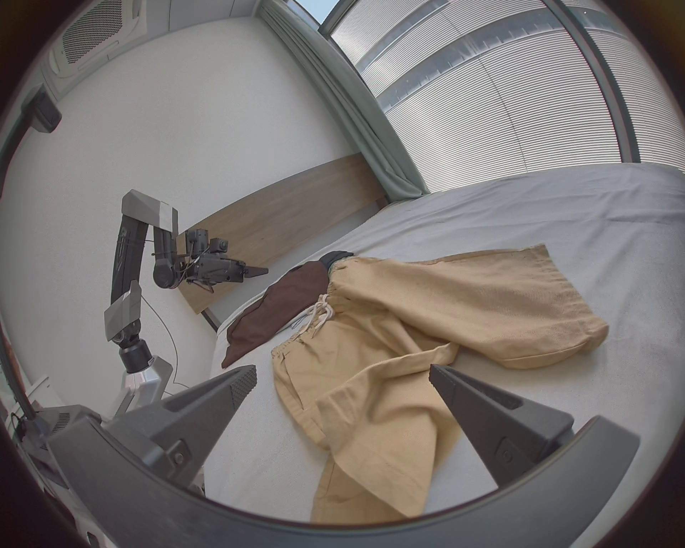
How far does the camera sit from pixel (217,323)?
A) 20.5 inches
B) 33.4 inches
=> B) 33.4 inches
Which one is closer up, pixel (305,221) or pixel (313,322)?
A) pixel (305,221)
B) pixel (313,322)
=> B) pixel (313,322)
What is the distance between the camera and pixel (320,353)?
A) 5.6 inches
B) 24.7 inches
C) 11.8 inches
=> C) 11.8 inches
